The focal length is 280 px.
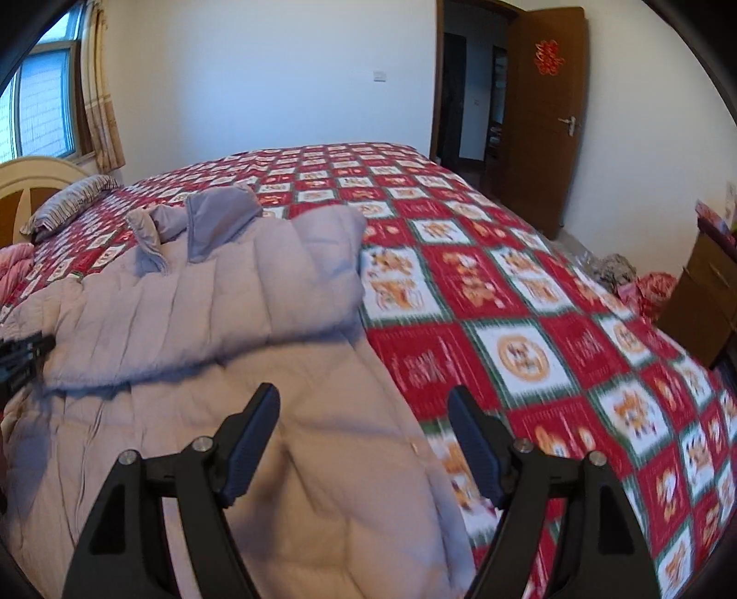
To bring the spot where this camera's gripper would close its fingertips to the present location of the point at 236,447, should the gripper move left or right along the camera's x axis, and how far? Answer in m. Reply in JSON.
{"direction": "left", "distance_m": 0.038}

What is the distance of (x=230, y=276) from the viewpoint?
254 millimetres

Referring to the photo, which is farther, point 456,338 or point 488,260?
point 488,260

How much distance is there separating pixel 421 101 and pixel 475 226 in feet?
6.591

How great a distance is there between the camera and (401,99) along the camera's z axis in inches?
66.47

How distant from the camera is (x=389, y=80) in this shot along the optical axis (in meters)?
1.570

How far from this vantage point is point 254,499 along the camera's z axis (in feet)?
0.362

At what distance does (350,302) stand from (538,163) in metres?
2.402

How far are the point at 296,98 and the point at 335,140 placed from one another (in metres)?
0.462

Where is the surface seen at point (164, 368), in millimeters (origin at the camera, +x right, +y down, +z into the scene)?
(-145, 40, 171)

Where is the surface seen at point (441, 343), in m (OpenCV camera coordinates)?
(0.072, 0.025, 0.243)

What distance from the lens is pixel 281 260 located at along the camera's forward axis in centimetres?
25.6

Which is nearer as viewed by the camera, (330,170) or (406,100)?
(330,170)

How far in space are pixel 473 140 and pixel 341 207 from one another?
417.5 cm

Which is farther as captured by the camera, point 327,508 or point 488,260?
point 488,260

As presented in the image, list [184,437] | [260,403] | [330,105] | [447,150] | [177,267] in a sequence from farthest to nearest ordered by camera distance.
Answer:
1. [447,150]
2. [330,105]
3. [177,267]
4. [184,437]
5. [260,403]

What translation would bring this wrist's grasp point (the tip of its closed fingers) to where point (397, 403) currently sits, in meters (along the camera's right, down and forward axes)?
(0.023, 0.020, 0.047)

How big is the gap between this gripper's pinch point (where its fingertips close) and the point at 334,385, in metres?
0.048

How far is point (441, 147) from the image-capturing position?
10.744ft

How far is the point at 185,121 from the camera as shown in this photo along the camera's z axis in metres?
1.442

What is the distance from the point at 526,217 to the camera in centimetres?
205.8

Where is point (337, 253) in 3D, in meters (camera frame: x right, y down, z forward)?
(-0.020, -0.055, 0.247)

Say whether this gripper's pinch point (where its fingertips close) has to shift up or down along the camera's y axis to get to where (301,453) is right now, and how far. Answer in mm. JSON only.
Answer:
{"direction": "down", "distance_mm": 35}

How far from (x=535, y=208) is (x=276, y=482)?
251.5 cm

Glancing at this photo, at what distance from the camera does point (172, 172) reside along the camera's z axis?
1.067 meters

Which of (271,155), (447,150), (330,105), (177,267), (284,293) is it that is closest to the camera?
(284,293)
